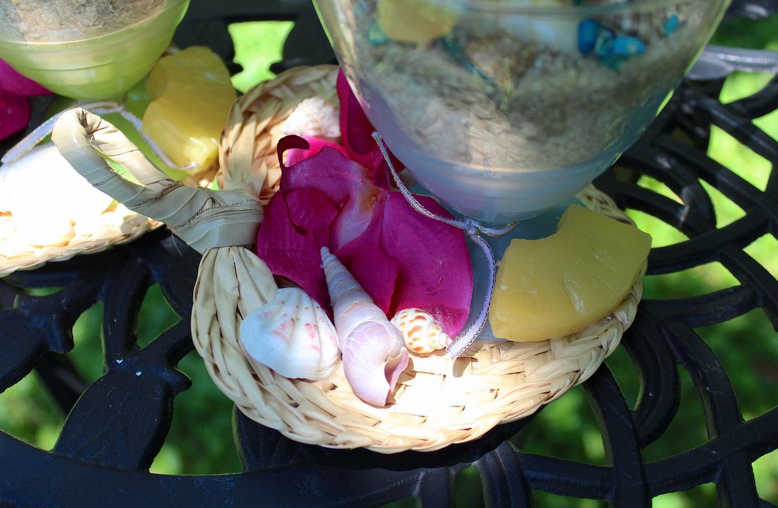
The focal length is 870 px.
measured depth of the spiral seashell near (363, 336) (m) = 0.274
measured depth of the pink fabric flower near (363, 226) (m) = 0.313
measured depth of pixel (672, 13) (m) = 0.225
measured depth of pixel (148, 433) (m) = 0.294
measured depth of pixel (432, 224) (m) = 0.308
